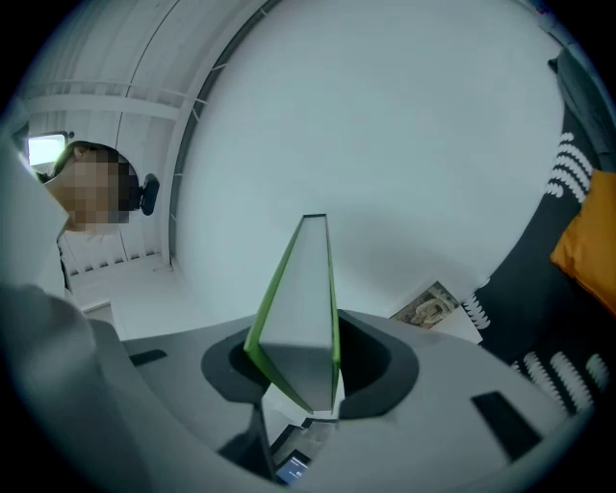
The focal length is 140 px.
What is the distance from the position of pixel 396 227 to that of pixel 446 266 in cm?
21.0

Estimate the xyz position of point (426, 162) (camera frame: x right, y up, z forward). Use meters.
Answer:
(0.368, 0.270, 0.354)

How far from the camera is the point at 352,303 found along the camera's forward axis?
544 millimetres

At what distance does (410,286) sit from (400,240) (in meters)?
0.164

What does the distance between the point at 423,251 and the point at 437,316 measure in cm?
22.2

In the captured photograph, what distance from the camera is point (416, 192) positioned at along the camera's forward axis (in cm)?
38.8

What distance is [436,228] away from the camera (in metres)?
0.370

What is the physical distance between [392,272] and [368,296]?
126mm

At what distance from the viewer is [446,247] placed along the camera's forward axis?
36.0cm

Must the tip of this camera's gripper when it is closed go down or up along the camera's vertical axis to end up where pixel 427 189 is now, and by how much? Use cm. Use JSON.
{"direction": "up", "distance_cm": 23.4}

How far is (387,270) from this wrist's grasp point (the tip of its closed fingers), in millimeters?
445

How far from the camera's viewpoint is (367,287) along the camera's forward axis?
1.658 feet

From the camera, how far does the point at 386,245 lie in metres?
0.454

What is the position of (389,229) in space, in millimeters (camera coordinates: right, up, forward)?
(255, 56, 444)

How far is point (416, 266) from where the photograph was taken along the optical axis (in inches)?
16.31

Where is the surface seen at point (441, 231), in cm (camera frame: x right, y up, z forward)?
(40.2, 4.7, 36.3)

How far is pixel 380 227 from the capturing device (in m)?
0.457

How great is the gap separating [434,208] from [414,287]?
266 mm

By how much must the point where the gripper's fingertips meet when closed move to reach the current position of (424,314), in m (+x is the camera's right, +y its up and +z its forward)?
(0.380, -0.169, 0.276)

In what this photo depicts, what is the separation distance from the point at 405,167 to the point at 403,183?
5.6 centimetres

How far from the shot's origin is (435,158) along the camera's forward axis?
0.338 m
